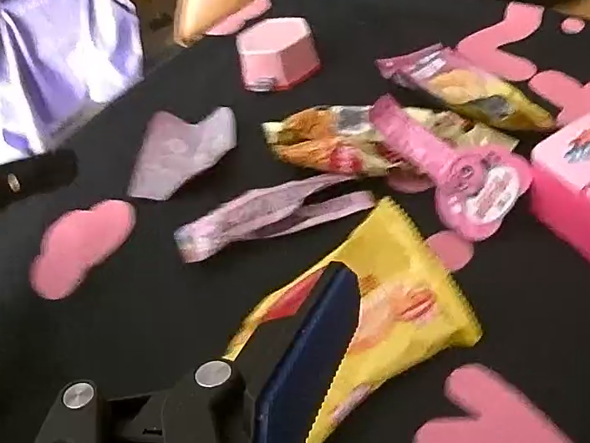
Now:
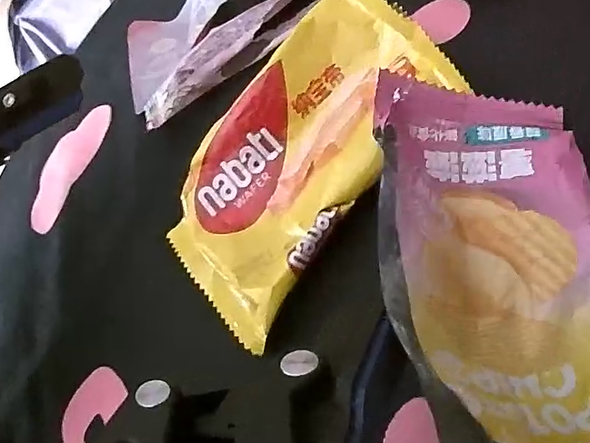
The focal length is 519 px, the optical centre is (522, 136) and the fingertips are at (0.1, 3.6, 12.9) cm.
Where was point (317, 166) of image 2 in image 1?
[353, 351]
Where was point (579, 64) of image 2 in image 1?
[550, 315]
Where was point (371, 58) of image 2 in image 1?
[401, 277]
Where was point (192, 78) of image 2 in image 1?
[234, 230]
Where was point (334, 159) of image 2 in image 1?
[368, 350]
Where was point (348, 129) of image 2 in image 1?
[379, 330]
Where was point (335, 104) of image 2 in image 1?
[368, 304]
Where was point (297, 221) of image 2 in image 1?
[335, 389]
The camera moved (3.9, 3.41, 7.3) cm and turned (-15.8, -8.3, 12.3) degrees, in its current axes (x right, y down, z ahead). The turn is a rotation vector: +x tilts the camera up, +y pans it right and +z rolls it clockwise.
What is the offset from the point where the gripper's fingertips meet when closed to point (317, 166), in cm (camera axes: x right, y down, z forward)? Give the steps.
In image 1: (353, 351)
Lens distortion: large, but it has little effect on this depth
With the camera's turn undone = (353, 351) rotated by (15.8, 8.3, -12.3) degrees = (472, 214)
Shift in x = 472 - 317 = 155 px
Pixels from centre = 472 - 522 = -50 px
Depth = (focal length × move right - pixels from centre × move ahead) / shift = (519 × 3.9 - (-50) × 7.3) / 155 = (2024.1 - (-365)) / 155 = 2389.1 / 155 = 15.4 cm
Right of the camera ≈ -6.5 cm
Down from the camera ≈ 1.0 cm
Offset = (right, down, depth) - fingertips = (-6.5, 1.0, 15.4) - (0.1, 3.6, 12.9) = (-6.6, -2.6, 2.5) cm
Between the fingers? no
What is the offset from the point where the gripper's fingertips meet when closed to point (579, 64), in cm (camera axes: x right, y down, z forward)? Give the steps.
In image 1: (550, 315)
Lens distortion: too large to triangulate
Estimated depth ≈ 17.3 cm
Right of the camera = (x - centre x) × depth / focal length = (579 - 522) × 17.3 / 519 = 1.9 cm
Down from the camera = (y - centre y) × depth / focal length = (64 - 136) × 17.3 / 519 = -2.4 cm
Offset = (right, down, depth) - fingertips = (1.9, -2.4, 17.3) - (0.1, 3.6, 12.9) = (1.8, -6.0, 4.4) cm
Between the fingers? no
